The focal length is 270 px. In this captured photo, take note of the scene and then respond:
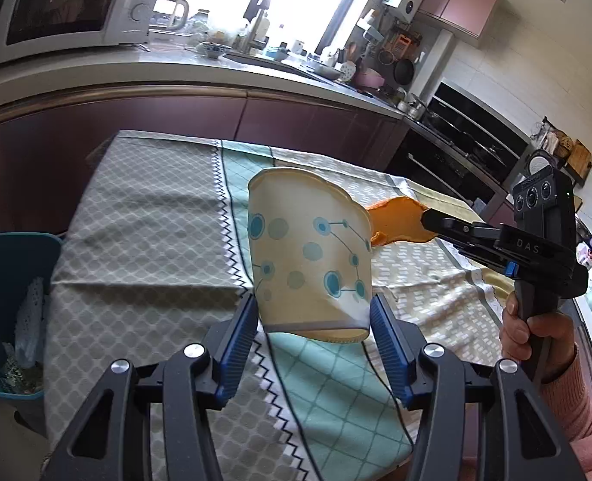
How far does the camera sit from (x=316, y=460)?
0.409ft

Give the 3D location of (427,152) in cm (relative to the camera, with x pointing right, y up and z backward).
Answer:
(88.1, 59.3, -156.8)

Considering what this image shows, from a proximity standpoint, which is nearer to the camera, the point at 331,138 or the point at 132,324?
the point at 132,324

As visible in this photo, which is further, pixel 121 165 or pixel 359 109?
pixel 359 109

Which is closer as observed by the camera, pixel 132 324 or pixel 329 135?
pixel 132 324

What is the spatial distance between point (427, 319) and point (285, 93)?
71.5 centimetres

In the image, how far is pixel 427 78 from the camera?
169.2 cm

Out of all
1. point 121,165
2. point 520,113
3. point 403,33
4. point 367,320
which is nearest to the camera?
point 367,320

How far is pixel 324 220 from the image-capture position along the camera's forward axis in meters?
0.121

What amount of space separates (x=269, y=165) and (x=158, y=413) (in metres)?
0.344

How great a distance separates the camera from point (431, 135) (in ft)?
4.905

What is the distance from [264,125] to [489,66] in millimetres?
2066

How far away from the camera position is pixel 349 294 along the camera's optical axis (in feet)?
0.364

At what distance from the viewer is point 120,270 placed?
16.9cm

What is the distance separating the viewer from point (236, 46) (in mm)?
917

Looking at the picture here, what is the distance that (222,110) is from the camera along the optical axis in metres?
0.589

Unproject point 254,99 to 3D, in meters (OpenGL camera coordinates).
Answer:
(-0.116, 0.380, -0.639)

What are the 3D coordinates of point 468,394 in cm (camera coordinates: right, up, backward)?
(5.2, -4.9, -5.9)

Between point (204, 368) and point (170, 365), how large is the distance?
0.011 m

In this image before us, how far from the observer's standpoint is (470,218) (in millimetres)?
628

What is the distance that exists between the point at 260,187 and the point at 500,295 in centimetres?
48.7

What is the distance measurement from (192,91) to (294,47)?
102.8cm

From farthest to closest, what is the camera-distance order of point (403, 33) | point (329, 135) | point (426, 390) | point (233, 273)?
point (403, 33) > point (329, 135) > point (233, 273) > point (426, 390)
